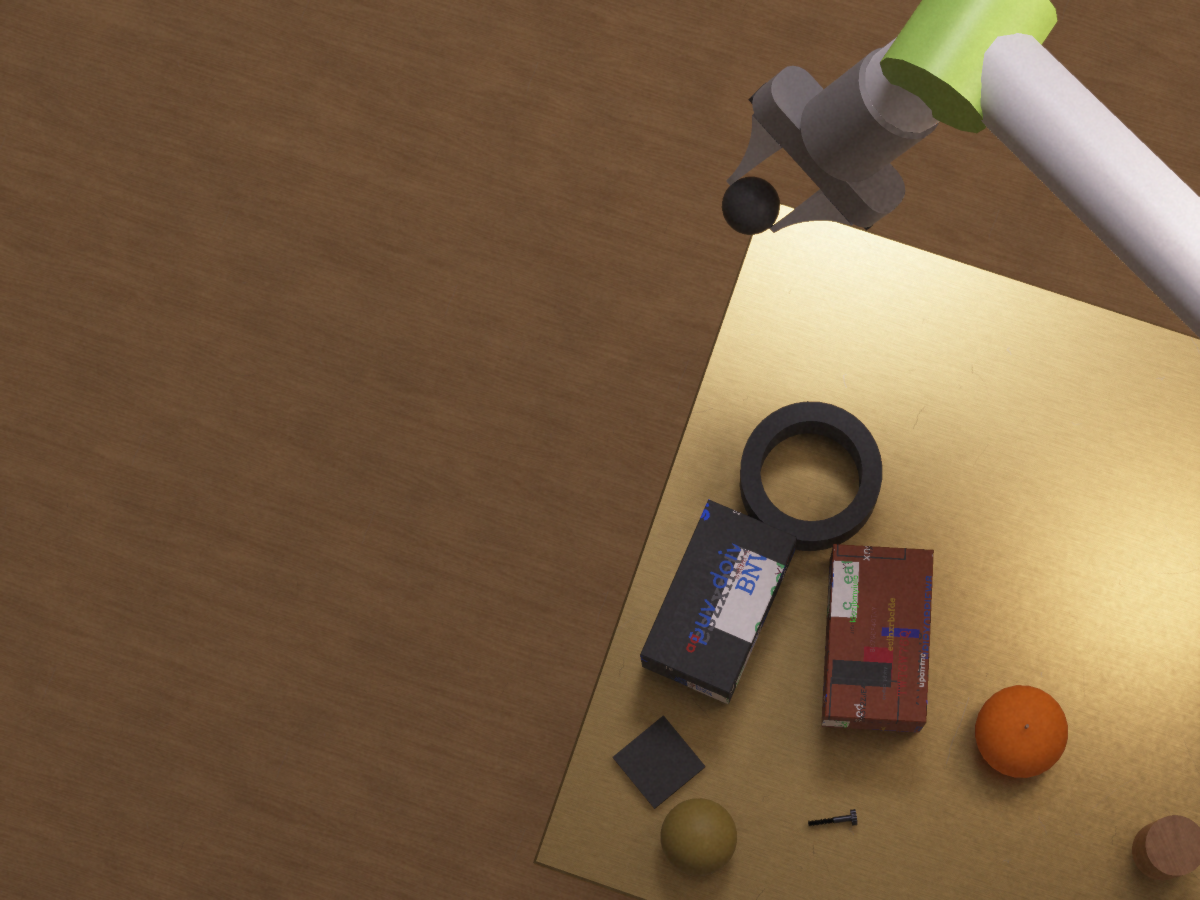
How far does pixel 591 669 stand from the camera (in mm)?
3153

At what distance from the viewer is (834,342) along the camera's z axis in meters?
2.27

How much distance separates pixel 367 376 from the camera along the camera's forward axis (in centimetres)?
322.3

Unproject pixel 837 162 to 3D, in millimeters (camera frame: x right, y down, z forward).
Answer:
(152, -184, 1888)

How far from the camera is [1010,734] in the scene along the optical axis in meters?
2.14

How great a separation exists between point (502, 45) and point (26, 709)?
897 mm

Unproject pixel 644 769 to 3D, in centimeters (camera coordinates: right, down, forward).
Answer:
(3.3, 23.8, 220.0)

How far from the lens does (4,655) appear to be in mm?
3179

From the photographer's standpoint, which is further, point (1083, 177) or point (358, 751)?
point (358, 751)

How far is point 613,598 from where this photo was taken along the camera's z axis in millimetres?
3167

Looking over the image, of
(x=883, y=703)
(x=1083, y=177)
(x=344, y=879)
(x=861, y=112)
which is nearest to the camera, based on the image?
(x=1083, y=177)

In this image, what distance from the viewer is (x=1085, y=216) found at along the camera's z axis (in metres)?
1.74

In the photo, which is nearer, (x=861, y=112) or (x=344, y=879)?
(x=861, y=112)

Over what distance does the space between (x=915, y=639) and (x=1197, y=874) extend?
0.911 ft

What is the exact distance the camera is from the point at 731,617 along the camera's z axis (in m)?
2.15

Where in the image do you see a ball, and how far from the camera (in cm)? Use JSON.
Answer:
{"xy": [751, 205], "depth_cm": 198.8}

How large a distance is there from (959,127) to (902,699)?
1.623ft

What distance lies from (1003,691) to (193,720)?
1.24 m
